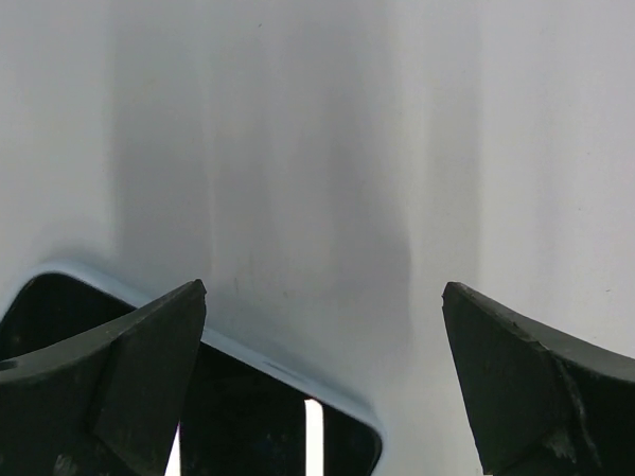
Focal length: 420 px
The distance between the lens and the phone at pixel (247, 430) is 6.2 in.
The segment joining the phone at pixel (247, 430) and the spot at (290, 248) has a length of 2.8 in.
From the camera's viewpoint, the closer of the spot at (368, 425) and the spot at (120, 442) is the spot at (120, 442).
